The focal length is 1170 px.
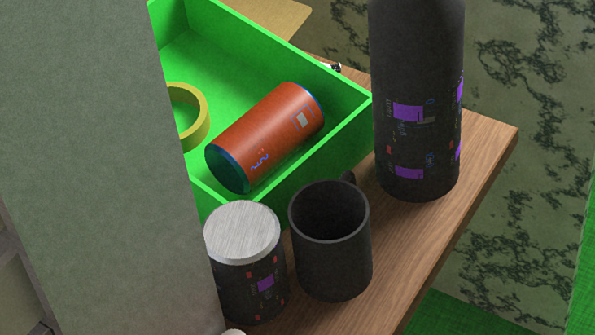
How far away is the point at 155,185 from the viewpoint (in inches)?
34.99

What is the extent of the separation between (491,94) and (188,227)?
836mm

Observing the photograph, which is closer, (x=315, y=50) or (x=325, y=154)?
(x=325, y=154)

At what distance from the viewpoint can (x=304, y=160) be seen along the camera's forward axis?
1152 mm

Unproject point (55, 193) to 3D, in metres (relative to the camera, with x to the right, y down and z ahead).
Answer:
(-0.163, 0.018, 0.787)

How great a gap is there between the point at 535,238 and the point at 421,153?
79.4 centimetres

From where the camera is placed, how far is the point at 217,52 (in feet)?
4.472

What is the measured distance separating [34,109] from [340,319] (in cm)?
47.6

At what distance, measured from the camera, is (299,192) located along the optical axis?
3.601ft

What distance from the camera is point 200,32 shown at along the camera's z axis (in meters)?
1.381

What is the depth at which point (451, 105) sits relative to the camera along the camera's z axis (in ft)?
3.630

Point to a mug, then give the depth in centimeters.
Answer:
(331,220), 115.1 centimeters

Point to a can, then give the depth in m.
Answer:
[247, 262], 1.040 m

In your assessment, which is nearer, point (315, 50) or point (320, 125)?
point (320, 125)

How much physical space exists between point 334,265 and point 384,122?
0.150 meters

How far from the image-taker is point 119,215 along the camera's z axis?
86.4 cm

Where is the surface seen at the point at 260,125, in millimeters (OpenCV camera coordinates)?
(-38, -43, 1196)

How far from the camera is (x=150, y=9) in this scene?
1.324 m
